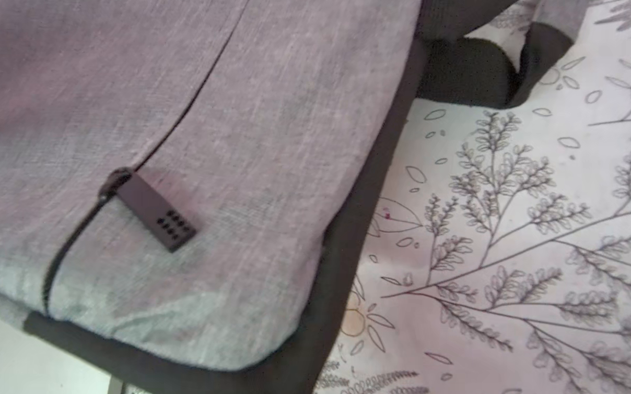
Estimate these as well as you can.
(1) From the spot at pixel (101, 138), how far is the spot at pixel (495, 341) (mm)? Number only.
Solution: 154
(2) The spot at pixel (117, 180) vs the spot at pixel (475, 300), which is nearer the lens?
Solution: spot at pixel (117, 180)
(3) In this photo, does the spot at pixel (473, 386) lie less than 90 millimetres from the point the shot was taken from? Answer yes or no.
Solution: no
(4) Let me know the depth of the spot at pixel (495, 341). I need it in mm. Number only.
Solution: 134
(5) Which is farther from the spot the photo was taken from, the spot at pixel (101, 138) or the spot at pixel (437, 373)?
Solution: spot at pixel (437, 373)
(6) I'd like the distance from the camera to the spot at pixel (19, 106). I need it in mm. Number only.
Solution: 130
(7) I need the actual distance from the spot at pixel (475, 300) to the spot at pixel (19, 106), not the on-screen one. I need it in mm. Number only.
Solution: 193
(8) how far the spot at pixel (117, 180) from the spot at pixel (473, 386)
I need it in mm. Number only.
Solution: 136
